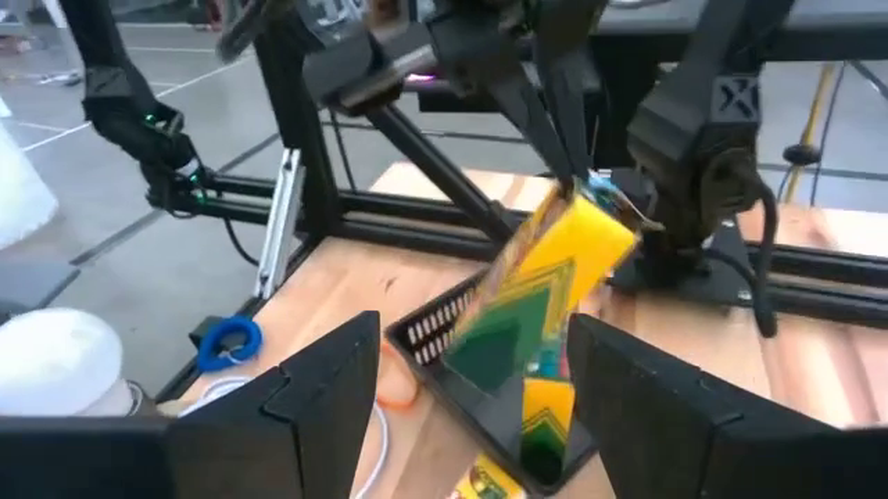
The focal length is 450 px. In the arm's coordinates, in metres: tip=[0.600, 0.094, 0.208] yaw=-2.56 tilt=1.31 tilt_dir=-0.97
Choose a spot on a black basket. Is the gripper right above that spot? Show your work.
Black basket: at (421, 333)
Where the gripper would land: below the image
Error right in the image: about -0.038 m
Error up in the image: about 0.165 m
Image right, in the arm's axes = (cos(yaw), sin(yaw)) = (cos(-2.56), sin(-2.56)) = (-0.836, -0.549)
Image up, in the arm's axes = (-sin(yaw), cos(yaw)) = (0.549, -0.836)
Move = error right * image right + error up * image up = -0.038 * (-0.836, -0.549) + 0.165 * (0.549, -0.836) = (0.122, -0.117) m
Goal = tip + move = (0.600, 0.094) + (0.122, -0.117) = (0.722, -0.023) m
Distance to move = sqrt(0.122^2 + (-0.117)^2) = 0.169 m
Lined up (within 0.02 m)? 0.169 >= 0.02, so no
